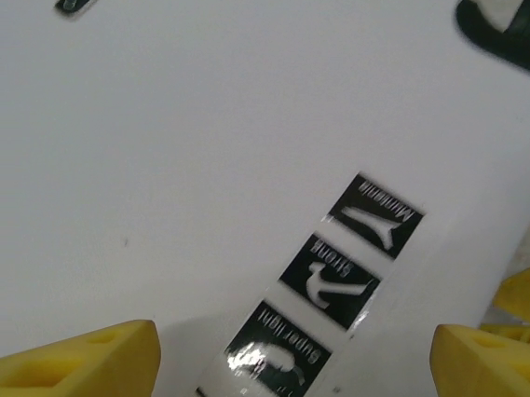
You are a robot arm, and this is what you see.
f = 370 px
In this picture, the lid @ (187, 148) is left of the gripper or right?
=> left
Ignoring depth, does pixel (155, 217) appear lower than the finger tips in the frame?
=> no
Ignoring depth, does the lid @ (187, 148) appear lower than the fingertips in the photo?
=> no
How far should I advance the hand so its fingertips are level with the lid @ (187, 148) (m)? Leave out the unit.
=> 0.064
